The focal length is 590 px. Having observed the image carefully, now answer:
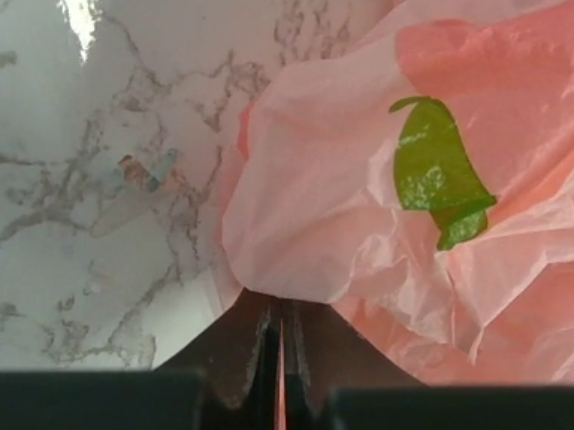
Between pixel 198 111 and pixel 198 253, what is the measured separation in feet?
0.121

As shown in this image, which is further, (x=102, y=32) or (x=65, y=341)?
(x=65, y=341)

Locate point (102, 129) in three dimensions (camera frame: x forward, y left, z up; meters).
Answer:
(0.122, 0.039, 0.018)

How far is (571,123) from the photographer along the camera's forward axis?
0.109 metres

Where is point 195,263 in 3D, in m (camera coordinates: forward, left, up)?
(0.149, 0.023, -0.012)

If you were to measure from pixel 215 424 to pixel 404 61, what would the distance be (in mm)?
81

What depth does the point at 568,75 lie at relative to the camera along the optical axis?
10.7 centimetres

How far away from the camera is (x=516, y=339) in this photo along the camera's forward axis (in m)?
0.146

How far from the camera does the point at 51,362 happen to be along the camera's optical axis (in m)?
0.136

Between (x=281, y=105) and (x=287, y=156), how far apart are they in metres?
0.010

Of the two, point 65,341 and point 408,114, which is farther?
point 65,341

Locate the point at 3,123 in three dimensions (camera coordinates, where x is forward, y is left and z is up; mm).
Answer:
(110, 54, 17)

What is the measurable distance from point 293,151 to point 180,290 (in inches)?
2.37

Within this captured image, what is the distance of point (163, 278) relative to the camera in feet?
0.478

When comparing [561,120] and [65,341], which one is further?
[65,341]

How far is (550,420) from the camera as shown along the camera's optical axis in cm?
3.3

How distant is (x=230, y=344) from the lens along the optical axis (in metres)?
0.091

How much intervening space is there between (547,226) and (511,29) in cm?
4.2

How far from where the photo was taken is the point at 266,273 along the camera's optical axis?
10.8cm

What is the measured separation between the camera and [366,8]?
0.152 metres

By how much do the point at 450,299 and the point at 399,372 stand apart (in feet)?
0.146
